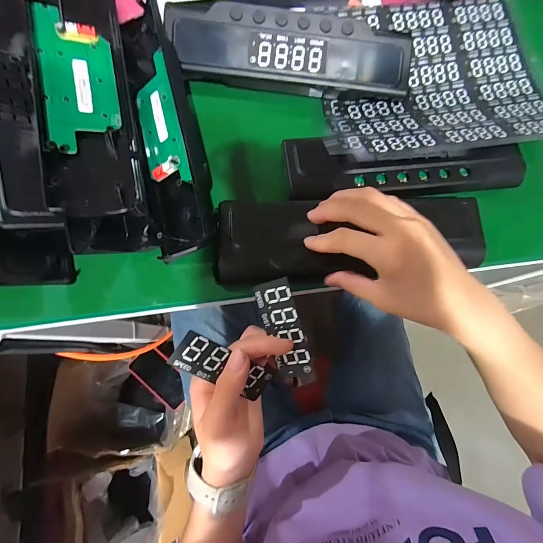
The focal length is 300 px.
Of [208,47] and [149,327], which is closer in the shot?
[208,47]

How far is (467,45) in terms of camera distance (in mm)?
348

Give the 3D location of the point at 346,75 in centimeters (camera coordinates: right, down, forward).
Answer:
(7.9, -19.5, 30.6)

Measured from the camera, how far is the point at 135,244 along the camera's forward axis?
28.7 centimetres

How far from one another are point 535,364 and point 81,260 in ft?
1.38

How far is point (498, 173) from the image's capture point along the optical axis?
11.49 inches

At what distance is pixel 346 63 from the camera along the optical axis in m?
0.30

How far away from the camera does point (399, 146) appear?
0.28 meters

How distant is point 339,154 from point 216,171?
123 mm

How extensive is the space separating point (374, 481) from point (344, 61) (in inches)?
16.11

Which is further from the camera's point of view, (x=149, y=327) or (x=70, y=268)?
(x=149, y=327)

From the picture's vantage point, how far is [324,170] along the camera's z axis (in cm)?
28.7

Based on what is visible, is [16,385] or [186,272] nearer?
[186,272]

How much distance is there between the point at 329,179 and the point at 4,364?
1.05 m

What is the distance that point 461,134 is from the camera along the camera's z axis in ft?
0.96

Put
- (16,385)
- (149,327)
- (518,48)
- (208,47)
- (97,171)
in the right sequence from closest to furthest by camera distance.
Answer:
(97,171) → (208,47) → (518,48) → (149,327) → (16,385)

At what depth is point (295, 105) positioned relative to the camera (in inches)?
13.34

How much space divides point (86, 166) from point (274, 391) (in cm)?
36.7

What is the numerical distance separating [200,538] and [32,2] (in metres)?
0.47

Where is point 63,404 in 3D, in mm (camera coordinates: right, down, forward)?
(-509, 337, 779)

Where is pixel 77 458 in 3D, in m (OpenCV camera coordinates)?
(-0.546, 0.542, 0.884)

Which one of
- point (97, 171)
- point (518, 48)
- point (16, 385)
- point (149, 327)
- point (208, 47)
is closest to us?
point (97, 171)

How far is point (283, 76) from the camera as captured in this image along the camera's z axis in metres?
0.31
